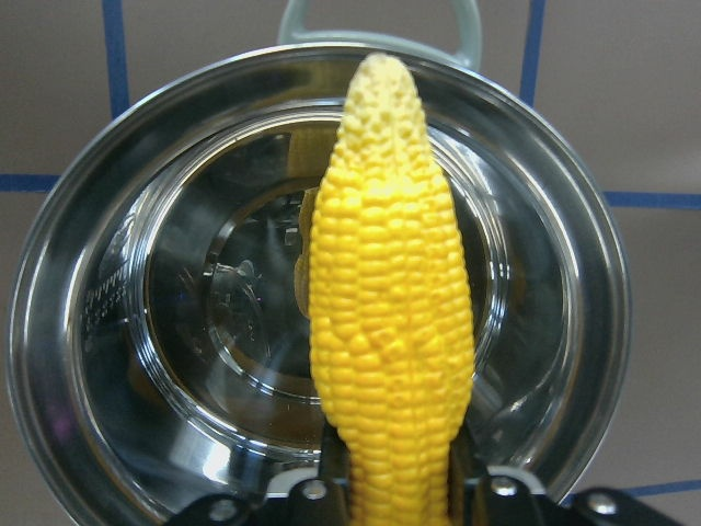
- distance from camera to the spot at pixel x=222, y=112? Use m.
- Roughly 0.178 m
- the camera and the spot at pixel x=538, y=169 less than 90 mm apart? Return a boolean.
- False
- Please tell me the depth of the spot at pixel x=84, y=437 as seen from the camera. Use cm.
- Roughly 19.7 cm
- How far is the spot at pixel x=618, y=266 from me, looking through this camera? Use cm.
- Roughly 20.2 cm
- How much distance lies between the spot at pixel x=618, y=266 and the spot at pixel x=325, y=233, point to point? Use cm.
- Roughly 13.4 cm
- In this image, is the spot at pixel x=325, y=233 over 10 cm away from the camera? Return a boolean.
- True
